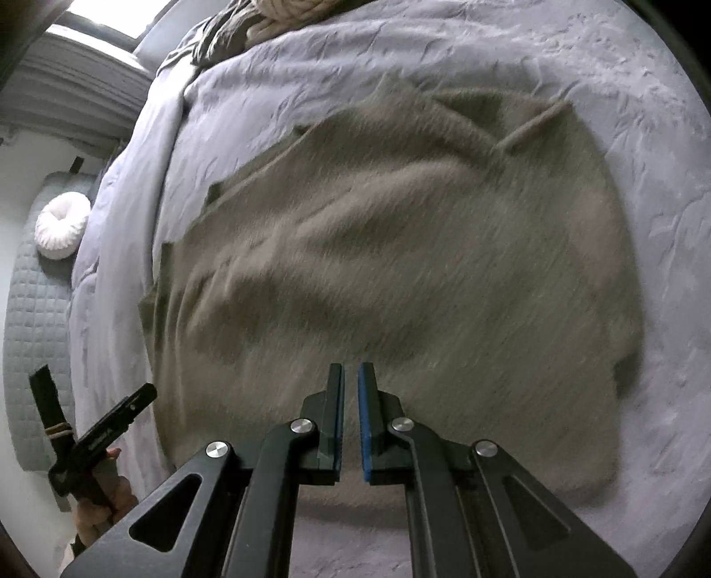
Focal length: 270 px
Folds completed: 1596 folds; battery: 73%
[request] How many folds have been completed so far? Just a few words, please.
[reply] 1596 folds
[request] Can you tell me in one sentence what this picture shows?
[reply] A brownish piece of fabric lies spread on a pale, wrinkled bed cover beneath a dark two-fingered gripper, with a hand holding a black device at the left.
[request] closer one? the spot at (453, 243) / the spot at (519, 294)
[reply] The spot at (519, 294)
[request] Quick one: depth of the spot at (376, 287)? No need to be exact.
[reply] 16 cm
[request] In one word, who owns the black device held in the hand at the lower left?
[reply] Unknown
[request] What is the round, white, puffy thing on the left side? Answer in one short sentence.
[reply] It looks like a small round cushion.
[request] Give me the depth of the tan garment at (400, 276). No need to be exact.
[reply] 15 cm
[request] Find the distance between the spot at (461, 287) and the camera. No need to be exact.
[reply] 14 cm
